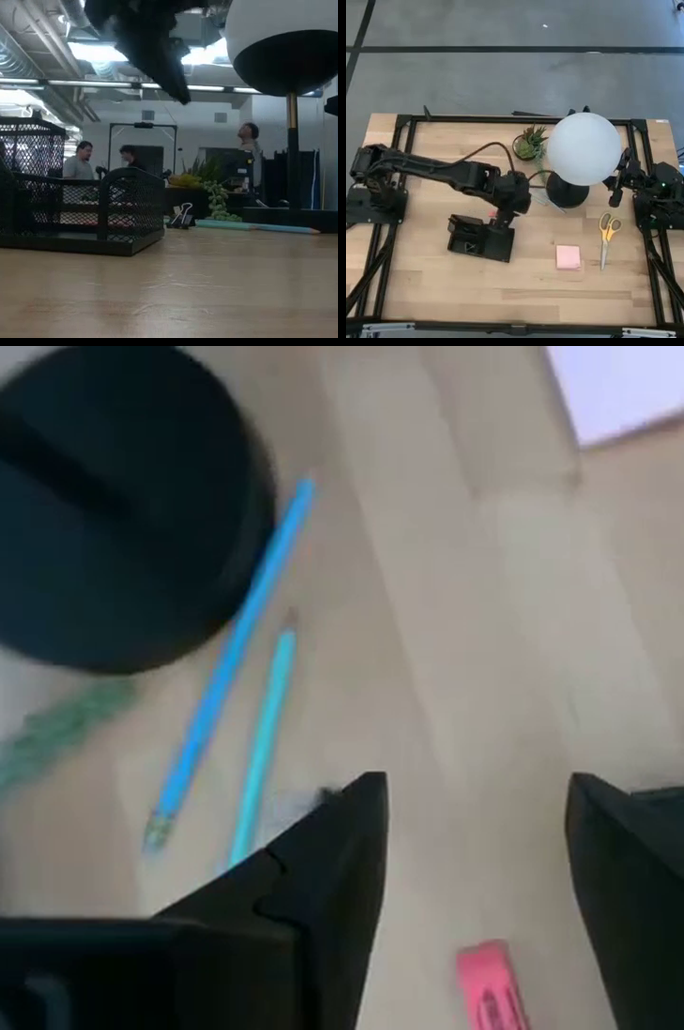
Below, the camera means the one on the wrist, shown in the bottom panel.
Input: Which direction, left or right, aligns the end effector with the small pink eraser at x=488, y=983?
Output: right
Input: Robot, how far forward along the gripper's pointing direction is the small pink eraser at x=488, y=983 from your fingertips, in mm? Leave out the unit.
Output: 88
